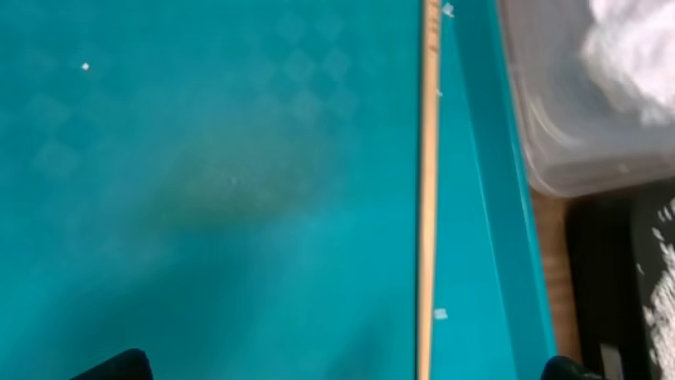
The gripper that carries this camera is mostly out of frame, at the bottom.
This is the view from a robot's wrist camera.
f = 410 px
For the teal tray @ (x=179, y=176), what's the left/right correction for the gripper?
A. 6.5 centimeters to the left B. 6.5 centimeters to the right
A
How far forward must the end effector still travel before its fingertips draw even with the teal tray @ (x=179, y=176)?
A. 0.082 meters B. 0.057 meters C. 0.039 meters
A
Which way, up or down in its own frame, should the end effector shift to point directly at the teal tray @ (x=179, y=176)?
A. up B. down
A
